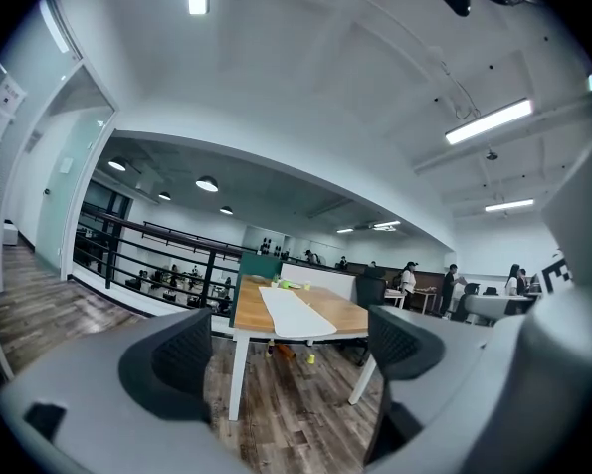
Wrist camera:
[INFO] the table seen at (326, 307) depth estimate (metres): 1.0
[INFO] straight-line distance point (208, 218) to the table seen at (326, 307) (metres): 6.2
[INFO] point (325, 193) range from camera (metres): 4.7
[INFO] deeper object, point (208, 218) vs point (237, 103): point (208, 218)
[INFO] point-to-point distance point (358, 248)–point (407, 152) (metres): 4.5
[INFO] point (407, 152) depth (from camera) (metres): 2.5
[INFO] distance from camera to point (324, 234) (metres): 6.5
[INFO] estimated 3D distance, point (325, 193) to point (237, 103) (metres): 3.6
